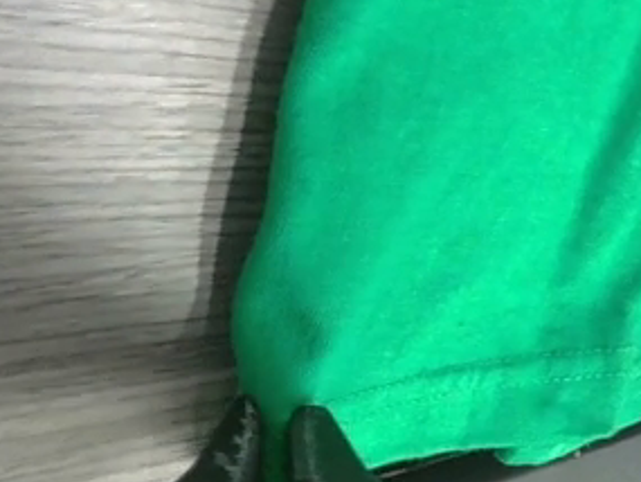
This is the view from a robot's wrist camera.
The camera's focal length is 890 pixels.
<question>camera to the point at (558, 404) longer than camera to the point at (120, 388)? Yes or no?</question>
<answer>yes</answer>
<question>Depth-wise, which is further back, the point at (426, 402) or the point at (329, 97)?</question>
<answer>point at (426, 402)</answer>
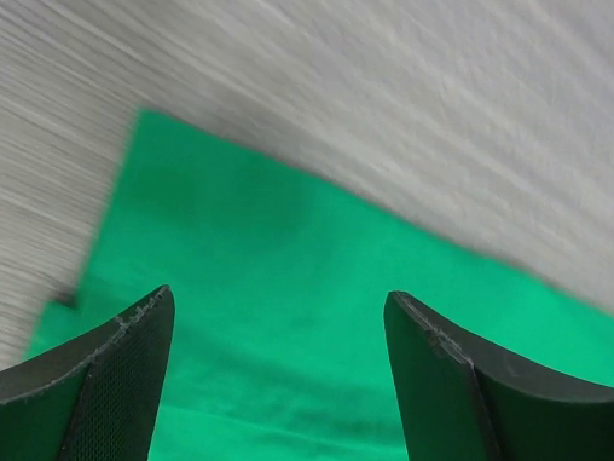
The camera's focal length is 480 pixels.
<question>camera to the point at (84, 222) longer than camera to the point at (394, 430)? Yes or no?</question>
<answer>no</answer>
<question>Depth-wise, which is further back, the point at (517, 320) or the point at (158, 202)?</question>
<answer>point at (517, 320)</answer>
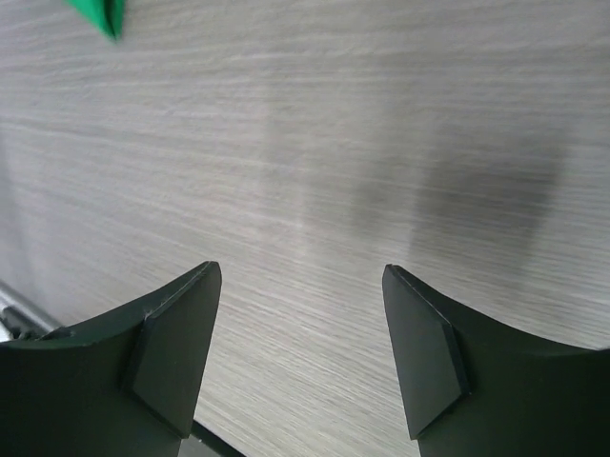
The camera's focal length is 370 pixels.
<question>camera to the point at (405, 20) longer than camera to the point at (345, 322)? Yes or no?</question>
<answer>no</answer>
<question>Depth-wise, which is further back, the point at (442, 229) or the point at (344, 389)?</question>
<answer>point at (344, 389)</answer>
